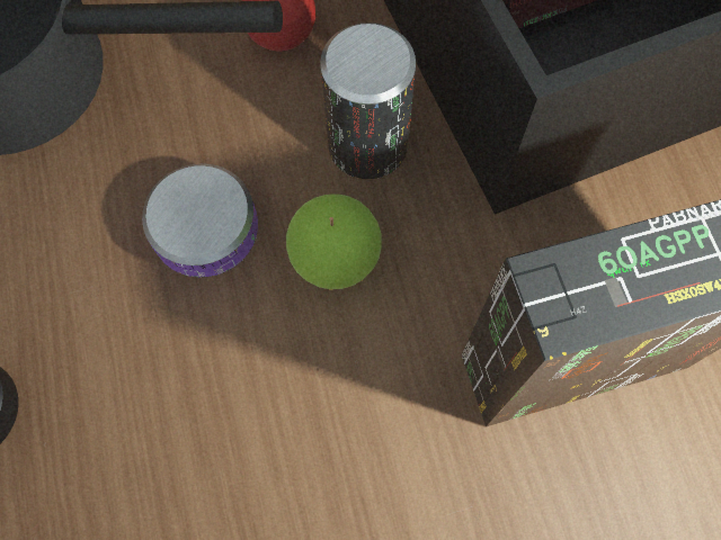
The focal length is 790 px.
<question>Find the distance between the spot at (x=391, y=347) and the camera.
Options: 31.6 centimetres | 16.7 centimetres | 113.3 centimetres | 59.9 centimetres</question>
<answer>59.9 centimetres</answer>
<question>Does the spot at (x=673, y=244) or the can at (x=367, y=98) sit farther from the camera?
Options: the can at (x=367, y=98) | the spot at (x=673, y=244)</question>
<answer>the can at (x=367, y=98)</answer>
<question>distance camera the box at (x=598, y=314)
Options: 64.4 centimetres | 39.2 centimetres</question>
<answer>39.2 centimetres</answer>
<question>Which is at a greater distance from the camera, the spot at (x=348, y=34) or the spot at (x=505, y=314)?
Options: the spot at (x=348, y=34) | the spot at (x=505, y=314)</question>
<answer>the spot at (x=348, y=34)</answer>
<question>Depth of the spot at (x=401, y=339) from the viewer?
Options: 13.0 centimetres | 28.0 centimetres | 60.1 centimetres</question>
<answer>60.1 centimetres</answer>
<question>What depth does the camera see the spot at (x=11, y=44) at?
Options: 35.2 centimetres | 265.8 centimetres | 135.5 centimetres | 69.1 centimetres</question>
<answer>69.1 centimetres</answer>
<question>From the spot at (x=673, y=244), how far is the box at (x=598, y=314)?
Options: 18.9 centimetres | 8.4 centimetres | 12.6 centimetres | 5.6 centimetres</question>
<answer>5.6 centimetres</answer>
